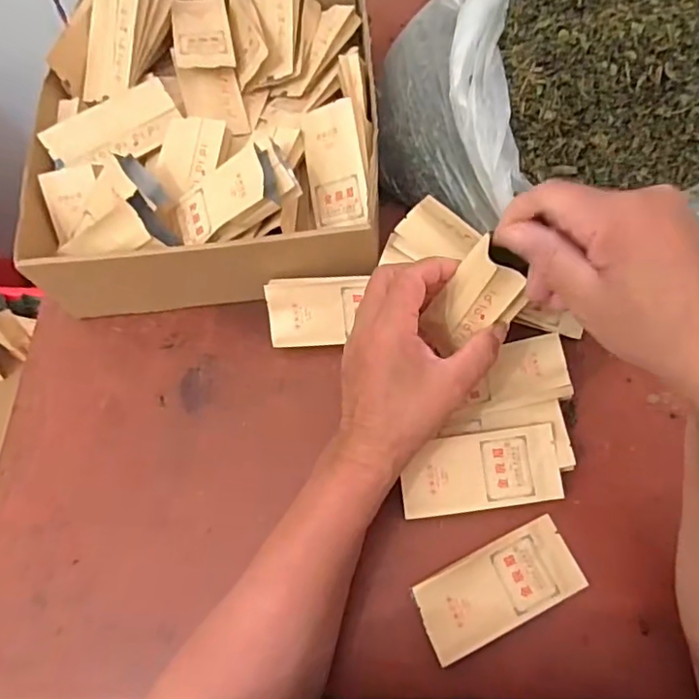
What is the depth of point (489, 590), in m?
0.37
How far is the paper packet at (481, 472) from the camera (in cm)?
40.3
